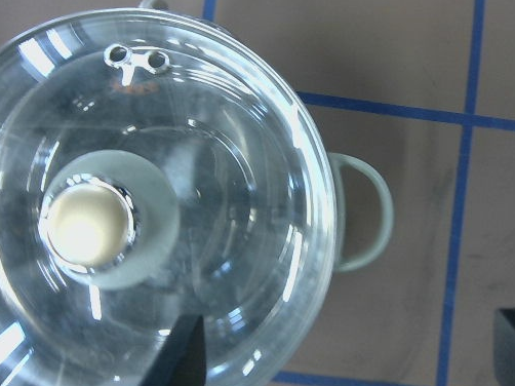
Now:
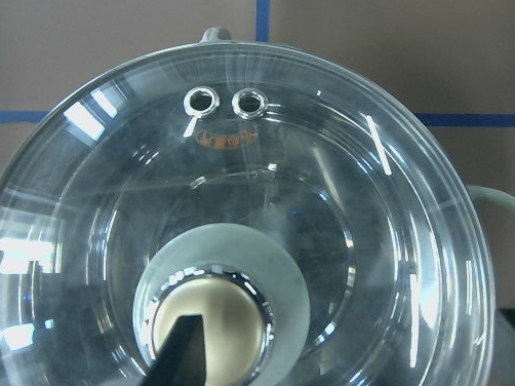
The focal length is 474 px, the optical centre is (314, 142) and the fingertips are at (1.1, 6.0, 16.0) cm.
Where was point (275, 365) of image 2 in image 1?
[142, 264]
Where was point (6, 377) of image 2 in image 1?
out of view
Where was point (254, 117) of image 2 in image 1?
[159, 72]
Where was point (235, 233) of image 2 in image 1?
[129, 159]
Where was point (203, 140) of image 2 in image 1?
[115, 85]
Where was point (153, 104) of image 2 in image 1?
[89, 52]
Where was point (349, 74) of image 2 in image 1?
[241, 46]
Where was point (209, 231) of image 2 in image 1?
[109, 155]
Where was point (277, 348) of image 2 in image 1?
[146, 250]
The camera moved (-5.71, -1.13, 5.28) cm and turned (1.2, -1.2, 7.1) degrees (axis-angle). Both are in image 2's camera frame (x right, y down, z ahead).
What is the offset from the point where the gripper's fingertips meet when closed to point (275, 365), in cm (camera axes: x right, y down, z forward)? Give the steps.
Match in image 1: (142, 264)
Lens distortion: small
With the camera's turn undone = (142, 264) rotated by (-1.2, 1.2, -7.1) degrees = (169, 293)
Disparity in x = 169 - 275 = -106 px
Pixels from centre = 169 - 314 = -145 px
Depth = (focal length * move right - pixels from centre * move ahead) / disparity = (474 * (-5.71) - (-145) * 5.28) / (-106) = (-2706.54 - (-765.6)) / (-106) = -1940.94 / (-106) = 18.3 cm
Right of the camera = (x - centre x) * depth / focal length = (275 - 314) * 18.3 / 474 = -1.5 cm
Down from the camera = (y - centre y) * depth / focal length = (365 - 142) * 18.3 / 474 = 8.6 cm
Offset = (right, down, depth) - fingertips = (-1.5, 8.6, 18.3) - (1.1, 6.0, 16.0) = (-2.6, 2.6, 2.3) cm
Between the fingers? no
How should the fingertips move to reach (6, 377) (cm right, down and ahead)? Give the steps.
Match in image 1: out of view, so can't triangulate
Depth ≈ 21.2 cm
Right of the camera ≈ -13.9 cm
Down from the camera ≈ 10.6 cm
Offset = (right, down, depth) - fingertips = (-13.9, 10.6, 21.2) - (1.1, 6.0, 16.0) = (-15.0, 4.6, 5.2) cm
Between the fingers? no
